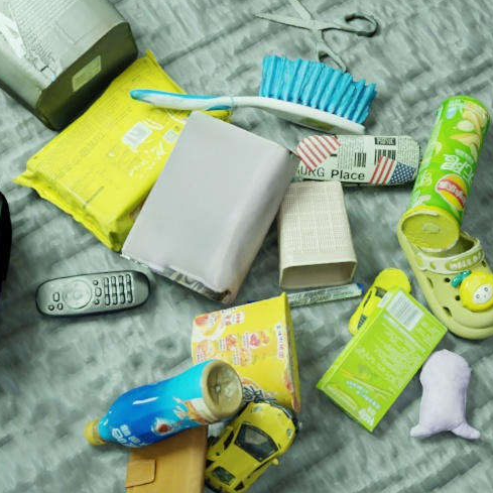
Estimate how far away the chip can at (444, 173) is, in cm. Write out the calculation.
Opposite edges: (473, 97), (423, 248)
Actual size parallel to the image plane ≈ 19.9 cm
Size in the image = √((473 - 423)² + (248 - 97)²) = 159 px
Focal length ≈ 930 px
Distance from the camera = focal length × actual size / size in the image = 930 × 19.9 / 159 = 116.4 cm
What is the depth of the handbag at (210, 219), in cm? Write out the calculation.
Opposite edges: (247, 131), (175, 281)
Actual size parallel to the image plane ≈ 19.8 cm
Size in the image = √((247 - 175)² + (281 - 131)²) = 166 px
Distance from the camera = focal length × actual size / size in the image = 930 × 19.8 / 166 = 110.9 cm
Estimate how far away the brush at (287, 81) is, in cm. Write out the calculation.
Opposite edges: (130, 92), (364, 126)
Actual size parallel to the image plane ≈ 29.9 cm
Size in the image = √((364 - 130)² + (126 - 92)²) = 236 px
Distance from the camera = focal length × actual size / size in the image = 930 × 29.9 / 236 = 117.8 cm
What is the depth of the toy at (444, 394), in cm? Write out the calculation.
Opposite edges: (444, 349), (444, 431)
Actual size parallel to the image plane ≈ 9.9 cm
Size in the image = 431 - 349 = 82 px
Distance from the camera = focal length × actual size / size in the image = 930 × 9.9 / 82 = 112.3 cm
